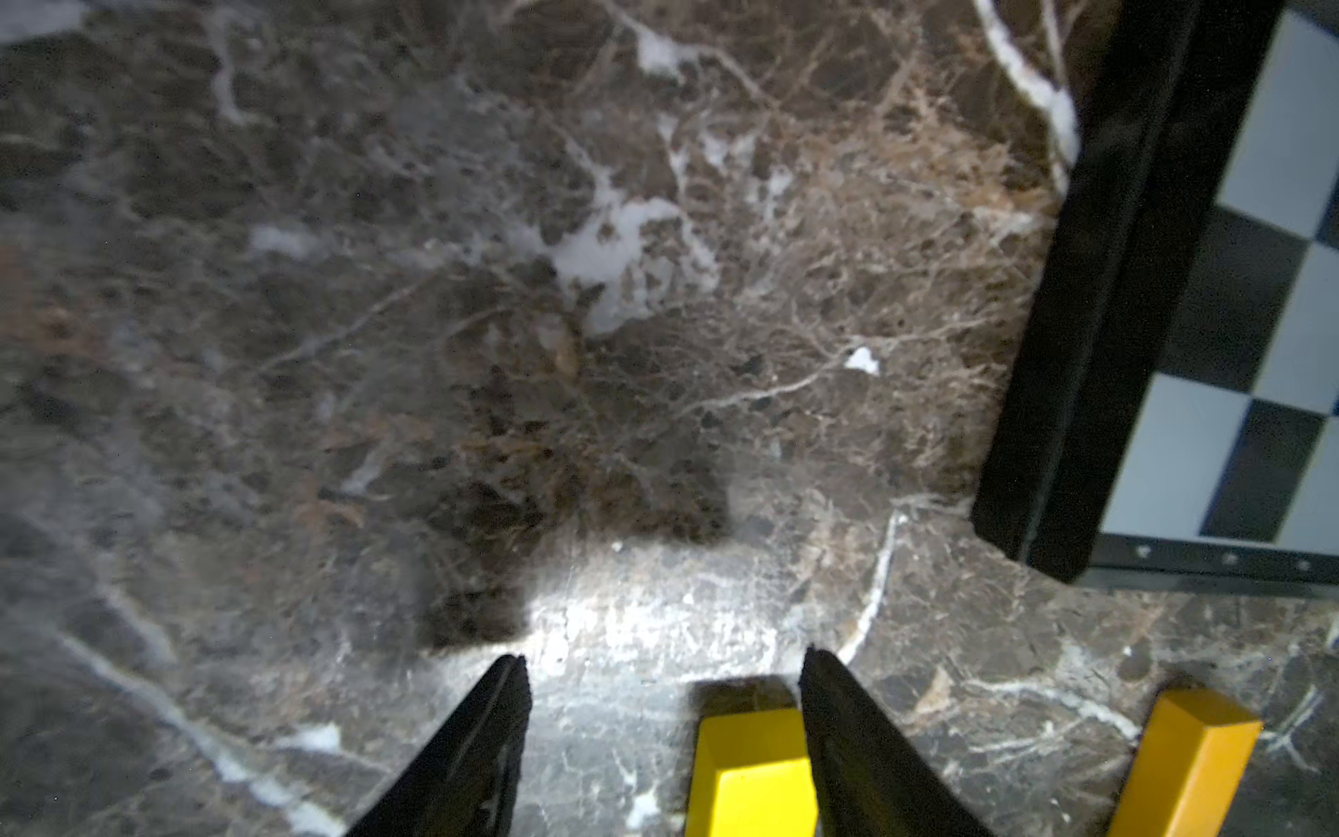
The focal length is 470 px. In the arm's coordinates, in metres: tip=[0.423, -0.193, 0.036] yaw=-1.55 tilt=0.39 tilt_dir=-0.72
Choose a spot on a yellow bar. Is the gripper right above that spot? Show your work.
Yellow bar: pixel (1201, 734)
Where the gripper would land: (641, 622)
Offset right in the picture ≈ 0.185 m
Offset up in the picture ≈ -0.062 m
Picture right, in the arm's axes = (cos(yaw), sin(yaw)) = (cos(-1.55), sin(-1.55)) = (0.021, -1.000)
Picture up, in the arm's axes = (-sin(yaw), cos(yaw)) = (1.000, 0.021)
Move = offset right * picture right + offset up * picture up = 0.185 * (0.021, -1.000) + (-0.062) * (1.000, 0.021) = (-0.058, -0.186) m
New position = tip + move = (0.423, -0.193) + (-0.058, -0.186) = (0.365, -0.379) m
Length of the move = sqrt((-0.058)^2 + (-0.186)^2) = 0.195 m
Lined up (within 0.02 m)? 0.195 >= 0.02, so no
